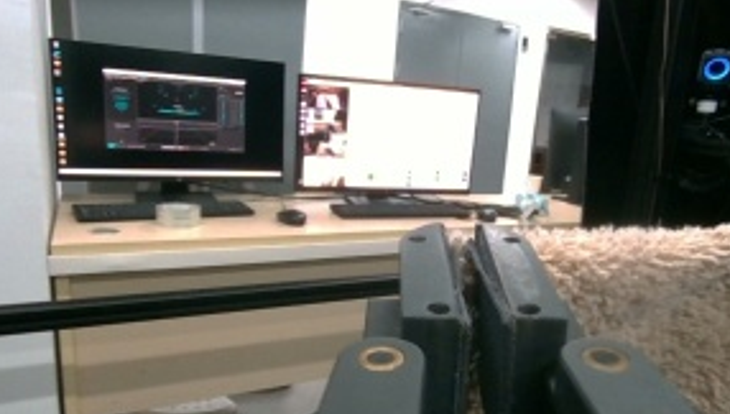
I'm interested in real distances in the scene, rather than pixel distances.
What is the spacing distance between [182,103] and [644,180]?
1256mm

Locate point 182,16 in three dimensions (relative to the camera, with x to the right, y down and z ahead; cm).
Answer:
(-54.4, -56.8, 173.7)

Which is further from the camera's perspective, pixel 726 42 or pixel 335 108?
pixel 335 108

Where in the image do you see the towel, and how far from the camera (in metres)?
(657, 318), 0.138 metres

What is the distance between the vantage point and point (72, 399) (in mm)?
1217

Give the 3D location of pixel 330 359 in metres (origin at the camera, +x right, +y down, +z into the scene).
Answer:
(-0.092, 0.414, 1.494)

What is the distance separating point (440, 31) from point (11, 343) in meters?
4.162

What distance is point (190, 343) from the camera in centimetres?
132.7

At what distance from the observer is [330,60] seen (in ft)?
13.893

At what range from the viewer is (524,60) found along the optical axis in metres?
5.127

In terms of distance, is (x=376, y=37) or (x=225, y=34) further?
(x=376, y=37)

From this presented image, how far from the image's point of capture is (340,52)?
13.968ft

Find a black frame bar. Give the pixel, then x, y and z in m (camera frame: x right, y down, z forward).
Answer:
(121, 310), at (-0.394, 0.169, 0.918)

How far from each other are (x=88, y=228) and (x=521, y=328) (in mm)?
1365

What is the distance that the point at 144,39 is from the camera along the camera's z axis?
67.05 inches

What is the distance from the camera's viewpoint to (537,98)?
527.2 cm

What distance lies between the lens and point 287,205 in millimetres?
1657

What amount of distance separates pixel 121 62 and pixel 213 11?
38.6 cm

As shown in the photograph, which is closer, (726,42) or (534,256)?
(534,256)
